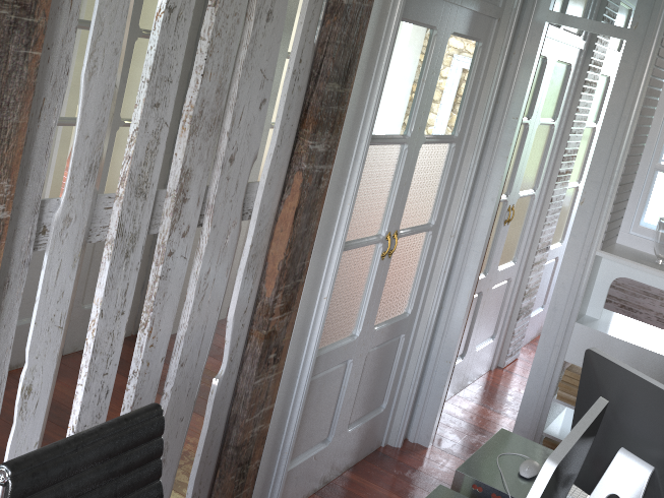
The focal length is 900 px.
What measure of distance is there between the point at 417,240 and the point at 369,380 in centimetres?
65

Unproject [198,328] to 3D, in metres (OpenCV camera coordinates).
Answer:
(-0.38, 0.23, 2.67)

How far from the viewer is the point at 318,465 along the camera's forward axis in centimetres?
381

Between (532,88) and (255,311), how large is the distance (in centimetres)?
243

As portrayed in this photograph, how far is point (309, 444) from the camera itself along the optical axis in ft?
12.1

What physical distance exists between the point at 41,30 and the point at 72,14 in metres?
0.12

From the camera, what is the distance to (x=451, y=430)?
475 centimetres

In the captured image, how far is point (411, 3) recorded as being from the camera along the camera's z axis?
123 inches

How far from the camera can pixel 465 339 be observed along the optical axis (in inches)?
200

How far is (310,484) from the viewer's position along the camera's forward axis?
3795 mm

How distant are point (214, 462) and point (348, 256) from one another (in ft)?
2.91

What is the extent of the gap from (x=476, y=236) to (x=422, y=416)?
37.0 inches

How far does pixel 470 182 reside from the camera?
4.09 metres

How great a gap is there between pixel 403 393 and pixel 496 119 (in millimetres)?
1382

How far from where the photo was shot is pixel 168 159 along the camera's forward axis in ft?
15.5

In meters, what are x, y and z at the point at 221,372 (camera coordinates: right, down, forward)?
(-0.34, 0.38, 2.89)

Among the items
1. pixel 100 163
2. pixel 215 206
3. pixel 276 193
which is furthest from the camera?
pixel 276 193

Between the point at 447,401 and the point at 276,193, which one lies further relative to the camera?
the point at 447,401

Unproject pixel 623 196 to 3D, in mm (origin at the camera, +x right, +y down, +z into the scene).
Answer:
(1342, -237, 4054)

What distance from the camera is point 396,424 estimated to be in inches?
173

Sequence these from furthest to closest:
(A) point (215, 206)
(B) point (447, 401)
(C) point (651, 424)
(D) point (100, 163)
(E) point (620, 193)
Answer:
(B) point (447, 401), (E) point (620, 193), (A) point (215, 206), (C) point (651, 424), (D) point (100, 163)

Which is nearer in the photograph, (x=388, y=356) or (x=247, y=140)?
(x=247, y=140)

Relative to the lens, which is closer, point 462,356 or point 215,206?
point 215,206
